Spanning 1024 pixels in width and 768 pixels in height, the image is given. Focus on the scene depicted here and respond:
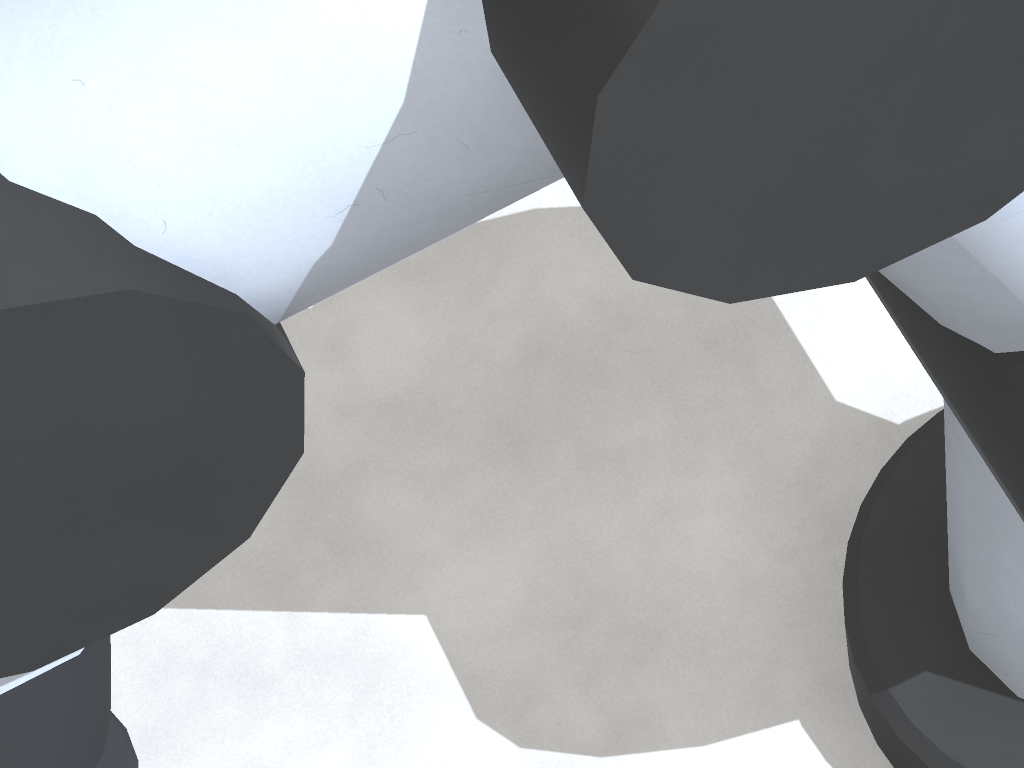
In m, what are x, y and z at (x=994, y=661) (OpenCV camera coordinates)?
(0.117, 0.067, 0.676)

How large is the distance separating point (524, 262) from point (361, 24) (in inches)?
16.59

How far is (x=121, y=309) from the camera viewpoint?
39.9 cm

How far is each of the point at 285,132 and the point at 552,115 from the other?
0.045m

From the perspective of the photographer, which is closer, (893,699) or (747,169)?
(747,169)

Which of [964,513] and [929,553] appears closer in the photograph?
[964,513]

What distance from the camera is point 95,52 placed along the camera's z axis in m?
0.397

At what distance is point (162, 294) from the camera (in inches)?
15.77

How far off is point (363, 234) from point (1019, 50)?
98 millimetres

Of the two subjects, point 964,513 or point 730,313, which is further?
point 730,313

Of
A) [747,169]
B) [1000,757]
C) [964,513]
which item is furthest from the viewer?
[1000,757]

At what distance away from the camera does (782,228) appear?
15.48 inches

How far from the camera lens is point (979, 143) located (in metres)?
0.398

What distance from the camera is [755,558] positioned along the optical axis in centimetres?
74.6

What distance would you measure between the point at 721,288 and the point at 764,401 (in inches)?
14.71

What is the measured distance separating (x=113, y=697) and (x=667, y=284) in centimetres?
39.7

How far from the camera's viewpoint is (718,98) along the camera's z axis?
1.187 feet

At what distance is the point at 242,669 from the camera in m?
0.752

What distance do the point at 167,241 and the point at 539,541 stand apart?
364mm

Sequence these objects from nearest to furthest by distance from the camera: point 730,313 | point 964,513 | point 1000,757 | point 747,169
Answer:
point 747,169
point 964,513
point 1000,757
point 730,313

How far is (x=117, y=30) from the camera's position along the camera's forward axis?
396mm

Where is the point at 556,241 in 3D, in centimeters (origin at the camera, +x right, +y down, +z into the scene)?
(1.3, -4.1, 80.7)

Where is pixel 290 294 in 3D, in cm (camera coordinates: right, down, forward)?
(-3.4, -1.4, 42.1)
